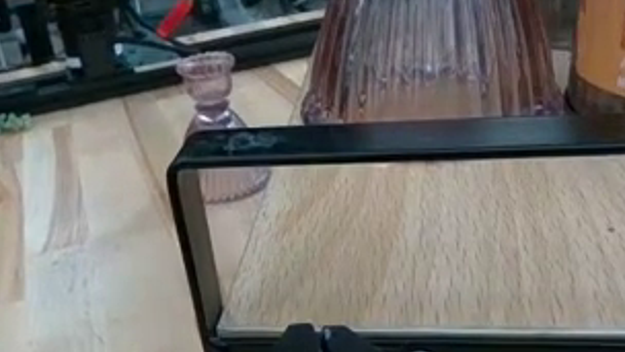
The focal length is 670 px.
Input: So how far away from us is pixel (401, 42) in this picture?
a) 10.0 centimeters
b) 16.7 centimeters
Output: b)
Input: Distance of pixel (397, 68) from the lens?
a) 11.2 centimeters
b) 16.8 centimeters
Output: b)
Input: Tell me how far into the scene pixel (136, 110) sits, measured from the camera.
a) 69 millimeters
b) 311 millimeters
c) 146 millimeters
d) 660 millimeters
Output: d)
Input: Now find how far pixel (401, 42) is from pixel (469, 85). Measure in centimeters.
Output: 1.9 centimeters
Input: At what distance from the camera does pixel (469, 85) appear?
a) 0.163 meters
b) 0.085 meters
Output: a)
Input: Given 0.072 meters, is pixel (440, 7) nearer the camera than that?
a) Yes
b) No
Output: b)
